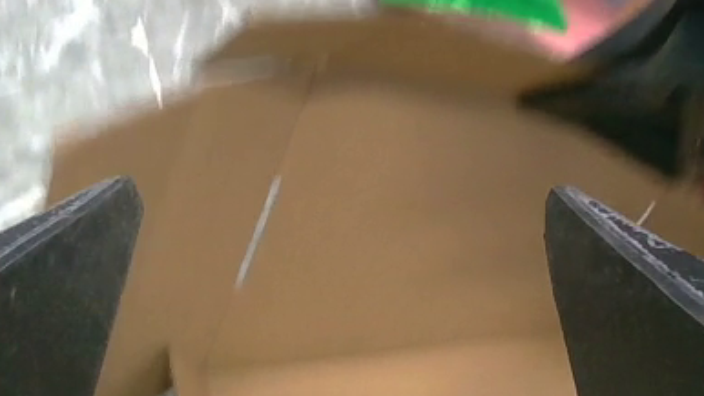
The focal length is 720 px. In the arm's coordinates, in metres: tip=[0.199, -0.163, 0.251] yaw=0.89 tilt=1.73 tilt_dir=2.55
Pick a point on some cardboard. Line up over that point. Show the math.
Cardboard: at (340, 300)
Where the gripper would land: below the image
Gap right in the image ≈ 0.087 m
Gap up in the image ≈ 0.117 m
Image right, in the arm's axes = (cos(yaw), sin(yaw)) = (cos(0.89), sin(0.89)) = (0.629, 0.777)
Image up, in the arm's axes = (-sin(yaw), cos(yaw)) = (-0.777, 0.629)
Move = gap right × image right + gap up × image up = 0.087 × (0.629, 0.777) + 0.117 × (-0.777, 0.629) = (-0.036, 0.141) m
Target = tip + move = (0.199, -0.163) + (-0.036, 0.141) = (0.163, -0.022) m
Length of the move = √((-0.036)² + 0.141²) = 0.146 m
Lined up to begin with (within 0.02 m)? 0.146 ≥ 0.02, so no
